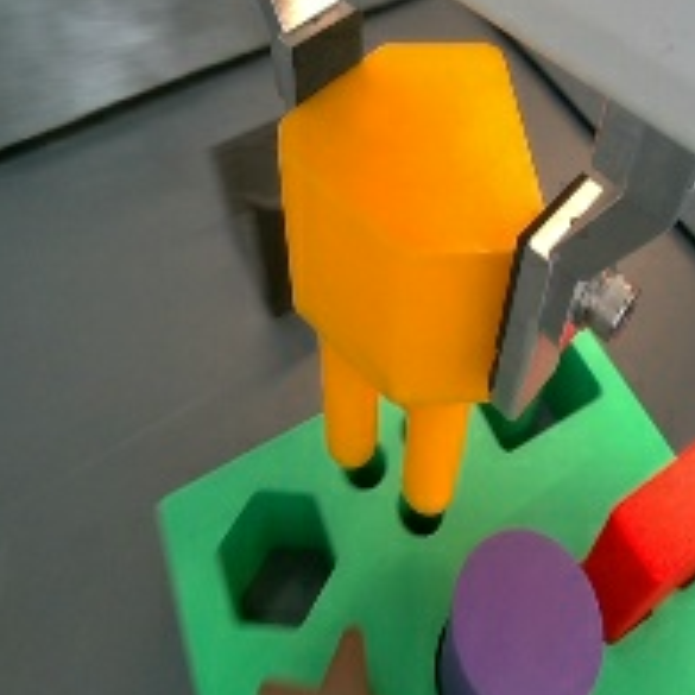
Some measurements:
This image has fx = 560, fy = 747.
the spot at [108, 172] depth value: 18.1 in
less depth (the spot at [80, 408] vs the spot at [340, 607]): the spot at [340, 607]
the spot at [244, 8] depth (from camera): 20.2 in
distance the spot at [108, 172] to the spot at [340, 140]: 15.0 in
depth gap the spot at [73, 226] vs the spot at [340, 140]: 11.6 in
